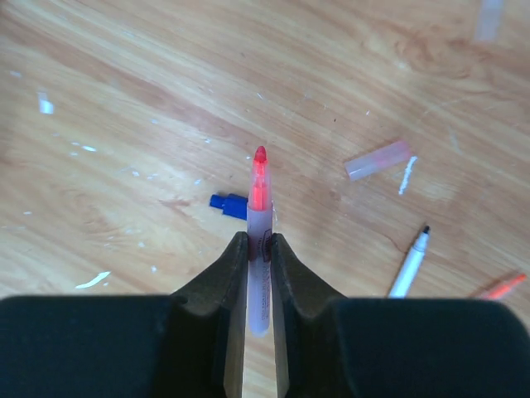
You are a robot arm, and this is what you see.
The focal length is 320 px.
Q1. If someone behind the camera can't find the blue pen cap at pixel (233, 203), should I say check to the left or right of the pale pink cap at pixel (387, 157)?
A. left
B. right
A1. A

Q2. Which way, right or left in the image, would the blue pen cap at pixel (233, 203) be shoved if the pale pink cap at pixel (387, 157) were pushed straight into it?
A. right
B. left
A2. B

